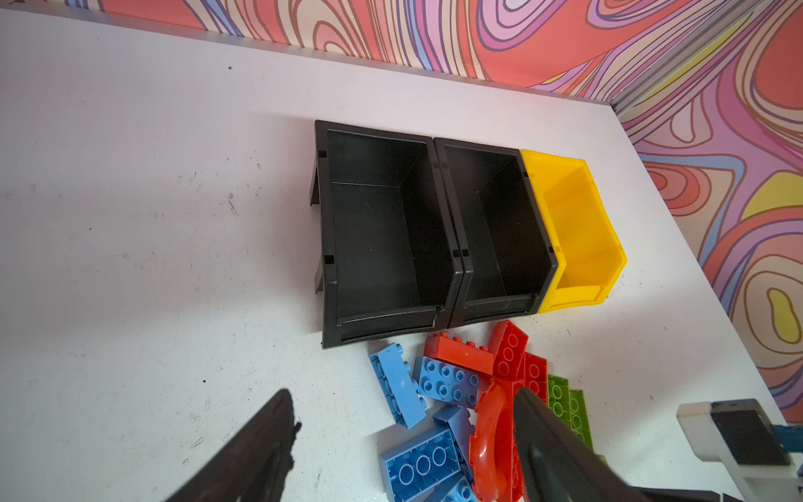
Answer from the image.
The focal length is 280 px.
To set a sponge in the opposite half of the image from the yellow bin at x=589, y=253, should the robot put it in the right or left half?
left
To drag the yellow bin at x=589, y=253 away from the centre of the photo, which way should it be pulled, right or left?
right
